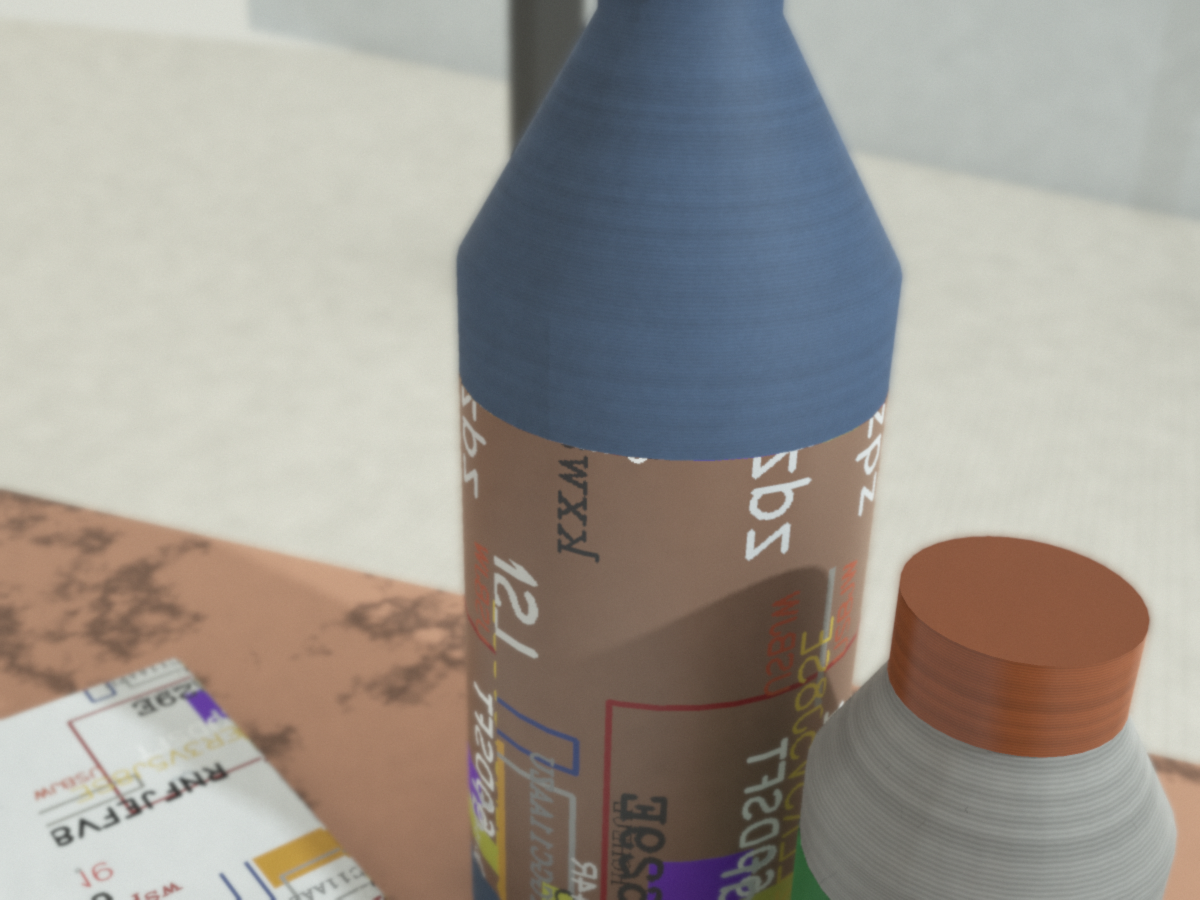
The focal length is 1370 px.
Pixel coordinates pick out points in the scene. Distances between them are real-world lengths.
1. Measure how far the spot at pixel <532, 710> and the spot at pixel <724, 437> are from each other.
2.3 inches
2. The spot at pixel <532, 710>: how much farther than the spot at pixel <724, 437>?
1.1 inches
3. Give the depth of the spot at pixel <685, 484> relative to the camera.
7.3 inches
4. Which of these is closer to the viewer: the spot at pixel <1000, 815> or the spot at pixel <1177, 403>?
The spot at pixel <1000, 815>
5. How far back from the lens is the spot at pixel <390, 203>?
127.5 inches
6. Not the pixel distance, the real one: how far is the spot at pixel <390, 203> from the spot at pixel <715, 121>?
124.0 inches
7. What is the depth value of the spot at pixel <715, 121>?
7.0 inches
